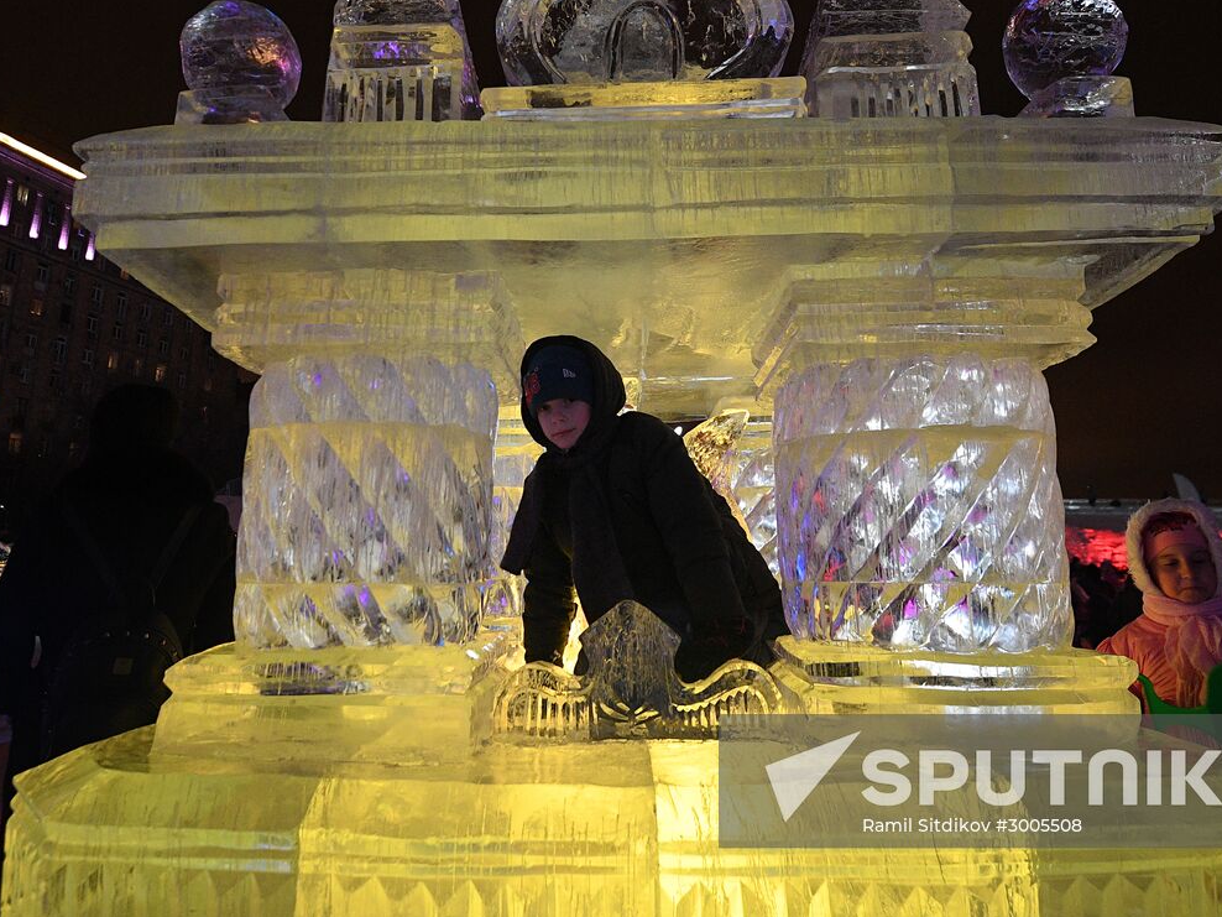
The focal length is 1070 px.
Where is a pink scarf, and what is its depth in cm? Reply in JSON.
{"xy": [1194, 636], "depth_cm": 253.9}
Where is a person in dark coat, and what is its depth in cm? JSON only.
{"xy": [129, 545], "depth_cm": 219.8}
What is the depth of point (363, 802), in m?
1.146
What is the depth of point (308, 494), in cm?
137.3
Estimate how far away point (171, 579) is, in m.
2.222
